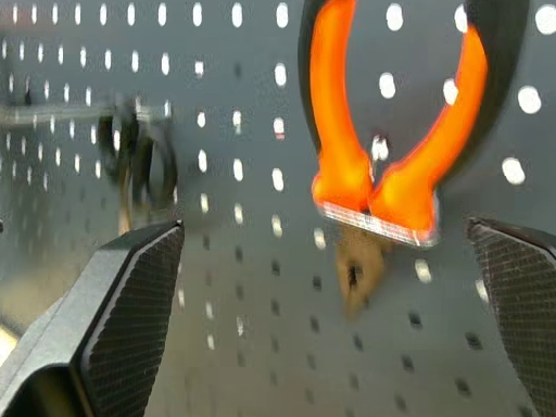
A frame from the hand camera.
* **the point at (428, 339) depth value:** 17 centimeters
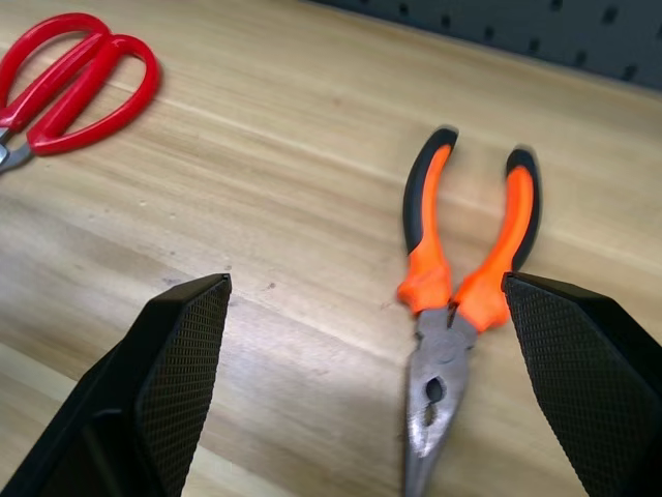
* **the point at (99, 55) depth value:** 23 centimeters
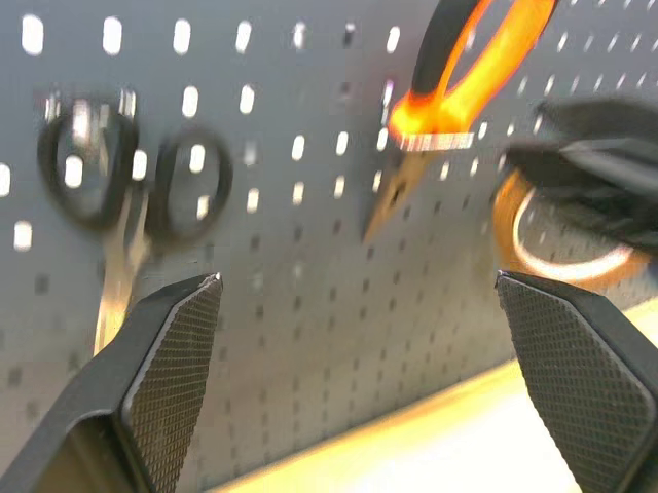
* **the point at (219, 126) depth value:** 17 centimeters
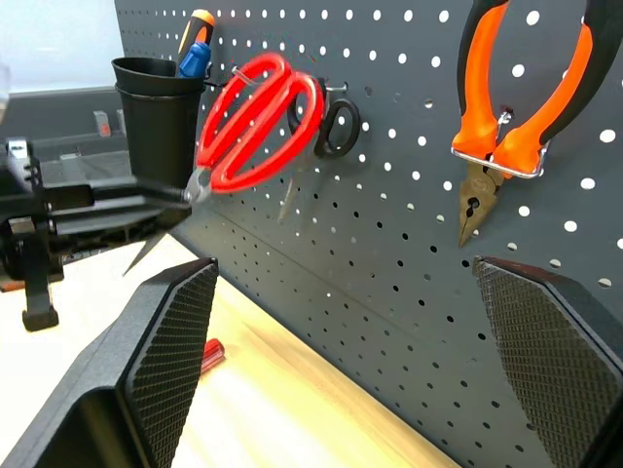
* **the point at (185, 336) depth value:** 8 centimeters
